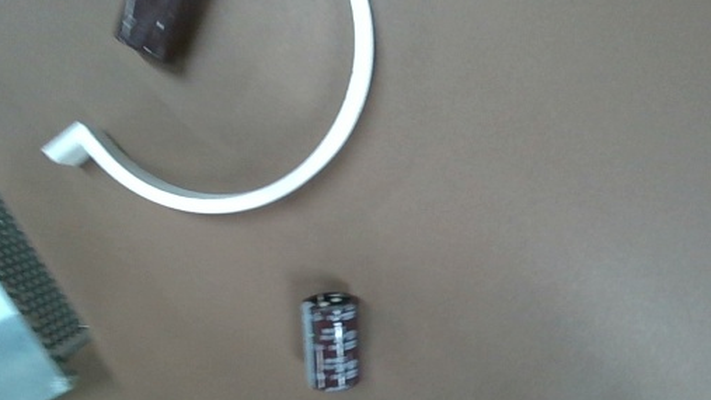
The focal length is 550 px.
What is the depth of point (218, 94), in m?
0.284
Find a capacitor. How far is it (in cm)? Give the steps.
Location: (330, 316)
Edges: (329, 292), (331, 390)
Span in pixels = sqrt((331 - 329)**2 + (390 - 292)**2) = 98 px
Real span ~ 5.2 cm
Distance = focal length * real span / span in pixels = 550 * 5.2 / 98 = 29.2 cm
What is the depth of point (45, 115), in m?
0.293
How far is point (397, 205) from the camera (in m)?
0.290
